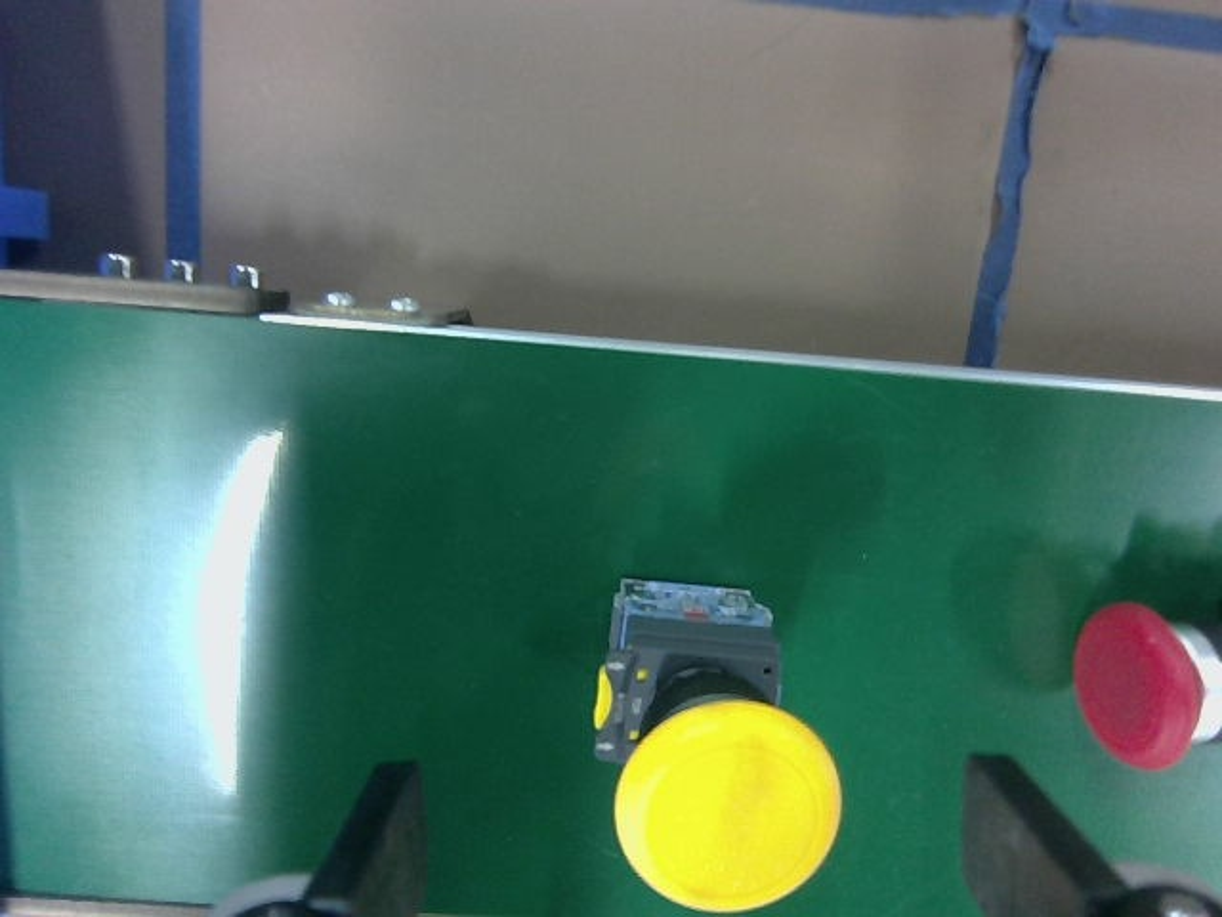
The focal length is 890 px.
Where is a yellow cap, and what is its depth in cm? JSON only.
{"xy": [728, 797], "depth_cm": 15.2}
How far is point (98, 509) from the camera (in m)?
0.203
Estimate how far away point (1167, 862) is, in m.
0.237
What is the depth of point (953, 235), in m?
0.272
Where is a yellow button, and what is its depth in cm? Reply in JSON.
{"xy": [604, 698], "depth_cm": 19.6}
